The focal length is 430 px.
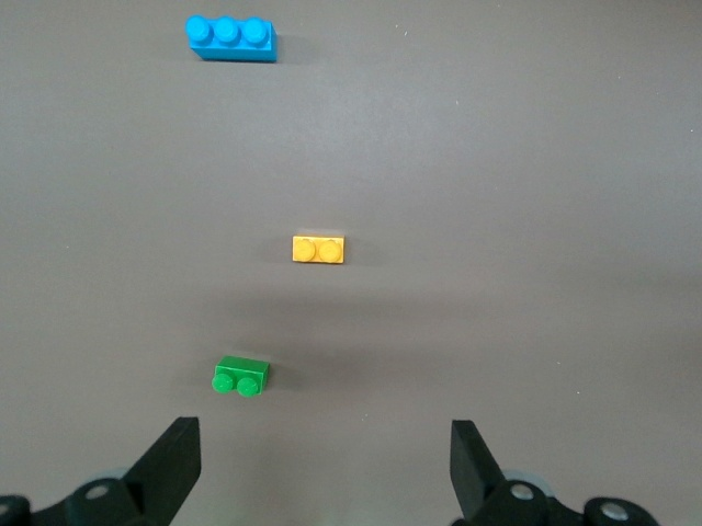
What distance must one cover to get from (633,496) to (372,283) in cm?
51.3

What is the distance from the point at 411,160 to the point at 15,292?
21.72 inches

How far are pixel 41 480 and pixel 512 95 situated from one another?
0.843 metres

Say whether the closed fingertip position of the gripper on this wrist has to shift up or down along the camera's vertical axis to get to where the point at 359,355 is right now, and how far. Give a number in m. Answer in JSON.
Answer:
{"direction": "down", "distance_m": 0.058}

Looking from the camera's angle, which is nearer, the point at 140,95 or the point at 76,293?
the point at 140,95

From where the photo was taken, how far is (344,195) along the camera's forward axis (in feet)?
1.780

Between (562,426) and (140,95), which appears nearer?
(140,95)

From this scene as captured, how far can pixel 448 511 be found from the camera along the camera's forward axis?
0.633 metres

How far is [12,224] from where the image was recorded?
546mm

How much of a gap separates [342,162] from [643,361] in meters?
0.497

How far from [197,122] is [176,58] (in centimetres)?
7.7

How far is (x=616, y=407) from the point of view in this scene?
0.602m

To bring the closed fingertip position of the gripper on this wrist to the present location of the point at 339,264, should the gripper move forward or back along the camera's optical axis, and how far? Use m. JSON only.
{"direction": "forward", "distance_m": 0.395}

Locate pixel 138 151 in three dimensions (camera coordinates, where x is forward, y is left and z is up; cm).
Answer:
(53.0, 27.1, 14.6)

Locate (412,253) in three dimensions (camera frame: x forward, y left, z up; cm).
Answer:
(55.7, -7.7, 1.8)

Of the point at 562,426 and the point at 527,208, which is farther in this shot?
the point at 562,426

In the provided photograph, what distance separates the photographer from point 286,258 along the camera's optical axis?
557mm

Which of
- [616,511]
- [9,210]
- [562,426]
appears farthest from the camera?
[562,426]

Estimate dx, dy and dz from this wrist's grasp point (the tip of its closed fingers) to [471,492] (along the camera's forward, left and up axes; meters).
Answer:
(-0.038, -0.045, -0.005)

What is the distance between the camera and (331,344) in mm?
580

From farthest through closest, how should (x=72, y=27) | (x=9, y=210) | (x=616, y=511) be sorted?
(x=9, y=210), (x=72, y=27), (x=616, y=511)

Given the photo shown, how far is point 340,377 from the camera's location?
59.0cm

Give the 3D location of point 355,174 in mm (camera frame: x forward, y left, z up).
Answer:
(538, -2, 118)

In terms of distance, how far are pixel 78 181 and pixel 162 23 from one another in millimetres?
222

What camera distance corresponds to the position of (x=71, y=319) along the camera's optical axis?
1.874 feet

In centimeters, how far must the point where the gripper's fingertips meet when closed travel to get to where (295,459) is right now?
50.5

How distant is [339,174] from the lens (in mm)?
538
